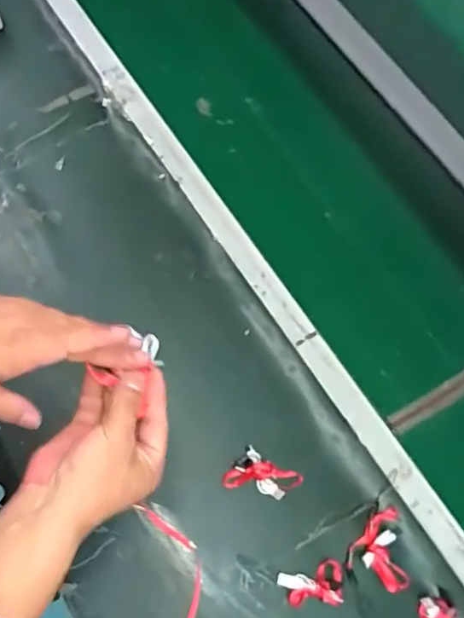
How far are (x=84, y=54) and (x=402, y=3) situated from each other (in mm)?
583

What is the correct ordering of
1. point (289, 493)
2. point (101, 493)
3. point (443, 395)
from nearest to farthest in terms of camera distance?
point (101, 493), point (289, 493), point (443, 395)

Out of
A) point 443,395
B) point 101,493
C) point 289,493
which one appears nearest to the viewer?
point 101,493

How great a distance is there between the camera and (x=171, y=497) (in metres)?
0.66

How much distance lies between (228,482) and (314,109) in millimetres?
618

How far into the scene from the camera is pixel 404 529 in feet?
2.25

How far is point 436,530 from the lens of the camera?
0.69 metres

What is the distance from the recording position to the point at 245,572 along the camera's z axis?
2.129ft

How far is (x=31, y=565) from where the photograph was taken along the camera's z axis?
1.117 ft

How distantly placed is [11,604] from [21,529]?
0.05 meters

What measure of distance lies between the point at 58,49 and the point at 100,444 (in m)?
0.74

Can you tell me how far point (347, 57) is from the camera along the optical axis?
954 mm

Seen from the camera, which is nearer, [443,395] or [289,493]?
[289,493]

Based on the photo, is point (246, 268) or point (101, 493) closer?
point (101, 493)

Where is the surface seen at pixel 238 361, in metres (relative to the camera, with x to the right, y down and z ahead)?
(0.003, 0.073, 0.743)

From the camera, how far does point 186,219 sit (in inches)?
31.59

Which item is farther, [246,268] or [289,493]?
[246,268]

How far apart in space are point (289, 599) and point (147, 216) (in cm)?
52.9

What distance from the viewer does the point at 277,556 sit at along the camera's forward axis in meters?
0.67

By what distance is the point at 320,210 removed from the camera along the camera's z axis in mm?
864

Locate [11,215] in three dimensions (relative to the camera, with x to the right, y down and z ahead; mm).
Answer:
(-324, -134, 784)

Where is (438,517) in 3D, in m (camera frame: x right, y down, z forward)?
(0.240, 0.255, 0.704)

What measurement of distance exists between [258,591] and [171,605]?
4.12 inches
